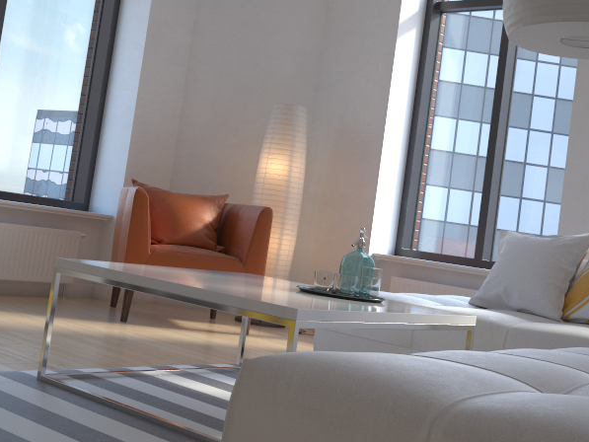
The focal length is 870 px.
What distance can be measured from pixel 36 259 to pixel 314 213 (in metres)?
2.04

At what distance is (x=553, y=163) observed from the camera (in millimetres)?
5947

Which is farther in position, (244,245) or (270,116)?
(270,116)

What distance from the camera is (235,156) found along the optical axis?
653 cm

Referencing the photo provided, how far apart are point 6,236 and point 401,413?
4.47 m

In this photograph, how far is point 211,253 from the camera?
210 inches

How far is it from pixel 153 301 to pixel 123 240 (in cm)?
138

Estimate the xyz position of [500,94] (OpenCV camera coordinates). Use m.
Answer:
(1.41, -0.87, 6.08)

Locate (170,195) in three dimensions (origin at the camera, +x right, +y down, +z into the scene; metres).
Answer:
(-0.80, -0.16, 5.59)

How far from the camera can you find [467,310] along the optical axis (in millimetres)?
3853

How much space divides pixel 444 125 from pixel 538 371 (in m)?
4.67

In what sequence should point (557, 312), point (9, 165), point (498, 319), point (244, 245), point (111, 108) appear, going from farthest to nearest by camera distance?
point (111, 108) > point (9, 165) > point (244, 245) > point (557, 312) > point (498, 319)

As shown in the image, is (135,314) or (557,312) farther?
(135,314)

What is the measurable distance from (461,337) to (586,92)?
92.4 inches

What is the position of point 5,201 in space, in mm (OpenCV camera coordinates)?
(-1828, -119, 5429)

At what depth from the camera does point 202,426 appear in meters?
2.77

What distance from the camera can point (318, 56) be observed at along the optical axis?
6.61 meters

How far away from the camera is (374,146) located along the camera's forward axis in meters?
6.25

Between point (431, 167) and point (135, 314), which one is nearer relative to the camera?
point (135, 314)

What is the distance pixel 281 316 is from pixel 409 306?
0.95 m

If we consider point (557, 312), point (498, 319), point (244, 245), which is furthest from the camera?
point (244, 245)

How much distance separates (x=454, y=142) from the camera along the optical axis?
6.40 meters

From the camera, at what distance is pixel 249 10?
6.54m
